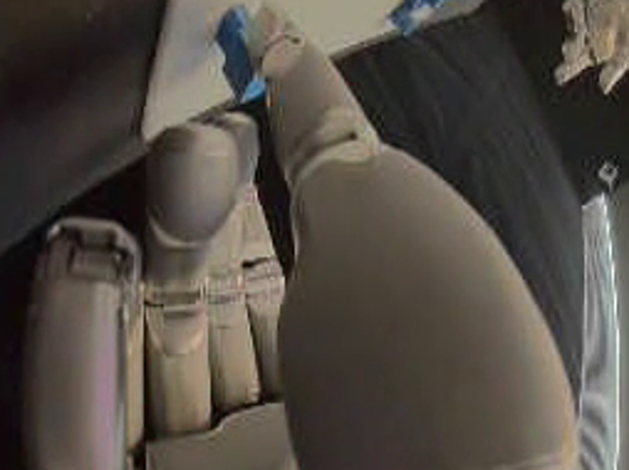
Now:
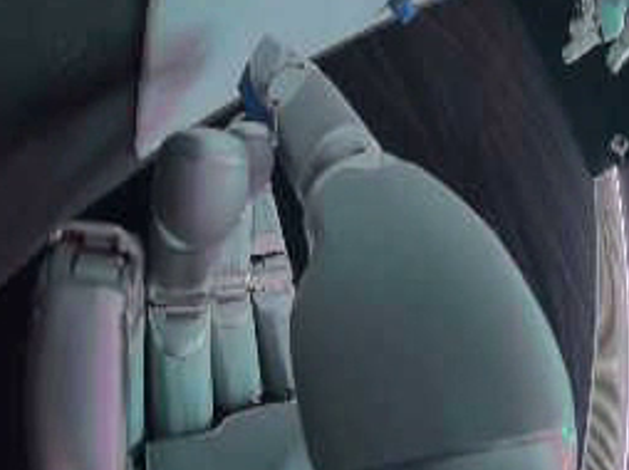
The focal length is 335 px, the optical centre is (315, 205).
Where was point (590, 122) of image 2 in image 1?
[579, 149]
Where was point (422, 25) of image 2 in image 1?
[420, 49]
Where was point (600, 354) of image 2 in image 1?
[587, 386]
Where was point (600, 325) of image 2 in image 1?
[588, 354]
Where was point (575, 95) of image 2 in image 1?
[565, 122]
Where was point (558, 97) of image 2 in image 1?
[548, 124]
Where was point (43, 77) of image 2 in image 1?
[63, 30]
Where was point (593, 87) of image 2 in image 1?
[582, 114]
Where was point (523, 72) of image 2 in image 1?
[515, 100]
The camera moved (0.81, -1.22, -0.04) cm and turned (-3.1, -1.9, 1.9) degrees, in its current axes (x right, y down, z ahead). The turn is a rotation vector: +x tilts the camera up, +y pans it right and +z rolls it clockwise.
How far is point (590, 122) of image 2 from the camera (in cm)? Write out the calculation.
Match in image 1: (579, 149)
Lens distortion: too large to triangulate
Estimated depth ≈ 216.7 cm
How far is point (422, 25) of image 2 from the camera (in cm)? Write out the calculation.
Match in image 1: (420, 49)
Lens distortion: too large to triangulate
Estimated depth ≈ 115.0 cm
